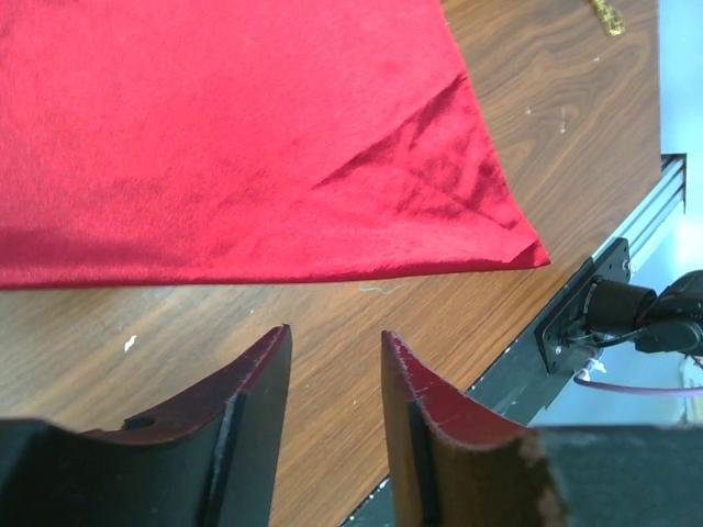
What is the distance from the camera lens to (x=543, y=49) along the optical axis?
37.7cm

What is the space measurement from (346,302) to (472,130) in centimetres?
17.1

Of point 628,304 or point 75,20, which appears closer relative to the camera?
point 75,20

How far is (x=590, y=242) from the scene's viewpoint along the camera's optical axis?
1.648ft

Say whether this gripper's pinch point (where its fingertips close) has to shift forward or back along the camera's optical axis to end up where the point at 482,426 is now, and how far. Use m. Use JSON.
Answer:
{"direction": "back", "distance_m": 0.077}

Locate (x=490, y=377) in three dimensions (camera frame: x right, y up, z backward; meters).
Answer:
(0.131, -0.110, -0.425)

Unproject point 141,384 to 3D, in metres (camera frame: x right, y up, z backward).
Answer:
(-0.116, -0.063, -0.227)

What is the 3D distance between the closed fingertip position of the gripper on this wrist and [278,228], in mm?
123

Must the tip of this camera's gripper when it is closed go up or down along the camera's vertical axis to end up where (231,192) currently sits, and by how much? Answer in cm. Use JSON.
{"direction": "up", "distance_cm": 6.5}

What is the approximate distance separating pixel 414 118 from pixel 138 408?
0.251 m

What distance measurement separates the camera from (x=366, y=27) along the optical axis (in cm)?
26.5

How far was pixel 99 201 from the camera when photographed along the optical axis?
0.649 feet

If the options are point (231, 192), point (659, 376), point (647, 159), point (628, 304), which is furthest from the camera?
point (659, 376)

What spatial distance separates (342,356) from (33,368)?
178mm

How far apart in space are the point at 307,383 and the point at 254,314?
0.221 feet

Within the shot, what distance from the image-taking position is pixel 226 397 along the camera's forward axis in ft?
0.281

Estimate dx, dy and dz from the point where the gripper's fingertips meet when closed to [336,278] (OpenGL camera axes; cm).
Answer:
(-0.7, 1.7, -13.8)

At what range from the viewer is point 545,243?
17.36 inches

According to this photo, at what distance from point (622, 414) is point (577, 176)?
0.425m

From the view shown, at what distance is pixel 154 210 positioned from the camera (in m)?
0.213

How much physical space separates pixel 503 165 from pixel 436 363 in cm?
18.4

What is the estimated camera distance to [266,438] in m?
0.106

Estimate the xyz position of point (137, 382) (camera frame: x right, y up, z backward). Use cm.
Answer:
(-11.7, -6.1, -22.5)

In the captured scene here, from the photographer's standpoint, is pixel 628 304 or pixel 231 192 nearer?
pixel 231 192

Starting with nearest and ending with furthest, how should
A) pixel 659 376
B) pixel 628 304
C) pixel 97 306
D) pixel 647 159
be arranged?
pixel 97 306, pixel 628 304, pixel 647 159, pixel 659 376

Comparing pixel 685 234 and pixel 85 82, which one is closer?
pixel 85 82

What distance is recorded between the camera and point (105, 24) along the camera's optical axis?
7.37 inches
